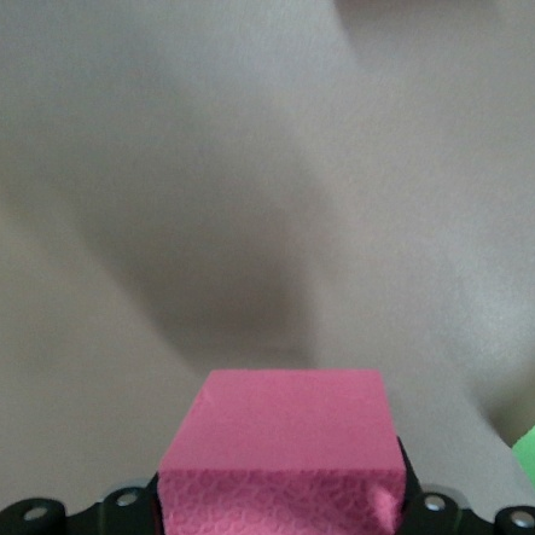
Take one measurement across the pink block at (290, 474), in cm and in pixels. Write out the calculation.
Physical size ≈ 5.8 cm
Edge pixels: (160, 474), (405, 474)
Size in the image = 405 − 160 = 245 px
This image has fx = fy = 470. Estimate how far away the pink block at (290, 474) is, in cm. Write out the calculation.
Distance = focal length × physical size ÷ size in the image = 470 × 5.8 ÷ 245 = 11.1 cm
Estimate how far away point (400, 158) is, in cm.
21.0
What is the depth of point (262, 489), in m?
0.109
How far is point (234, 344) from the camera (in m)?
0.239
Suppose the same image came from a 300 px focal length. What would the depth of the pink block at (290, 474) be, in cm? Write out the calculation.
Distance = focal length × physical size ÷ size in the image = 300 × 5.8 ÷ 245 = 7.1 cm
